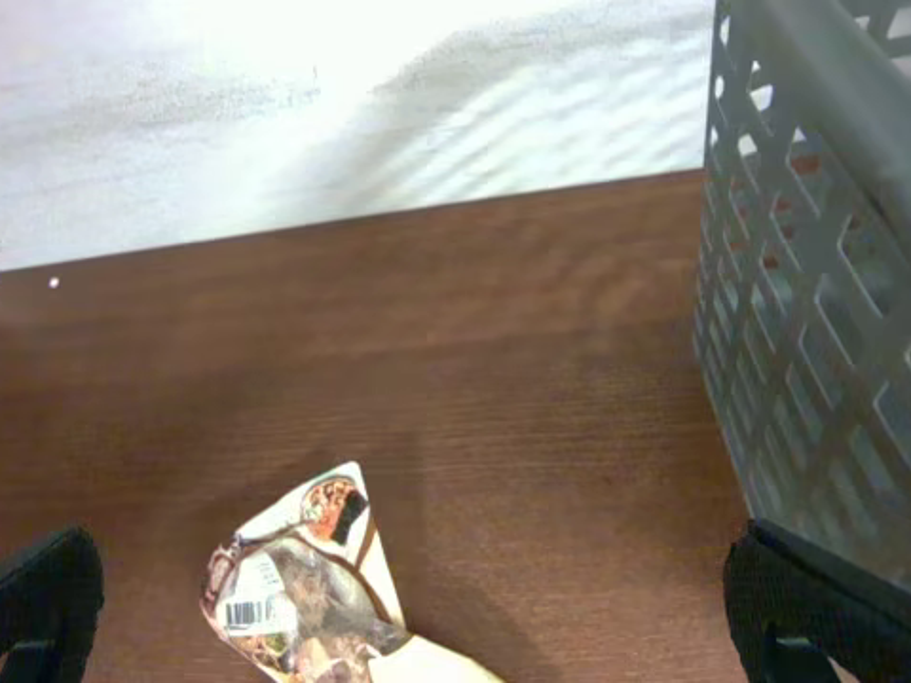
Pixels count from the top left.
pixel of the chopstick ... Not in this picture.
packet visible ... Yes.
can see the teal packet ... No.
